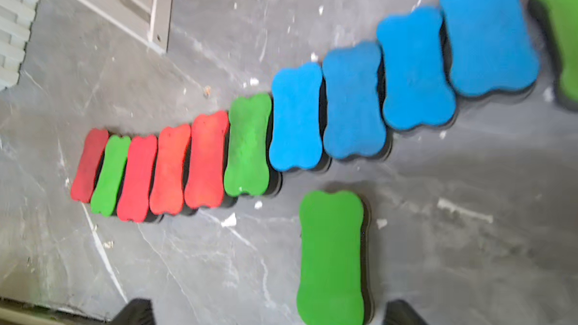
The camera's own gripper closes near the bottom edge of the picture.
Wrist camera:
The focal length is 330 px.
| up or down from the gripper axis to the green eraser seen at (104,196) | down |
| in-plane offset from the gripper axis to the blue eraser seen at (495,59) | right by 12.0 cm, up by 4.3 cm |
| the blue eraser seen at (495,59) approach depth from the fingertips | 10.6 cm |
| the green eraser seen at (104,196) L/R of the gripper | left |
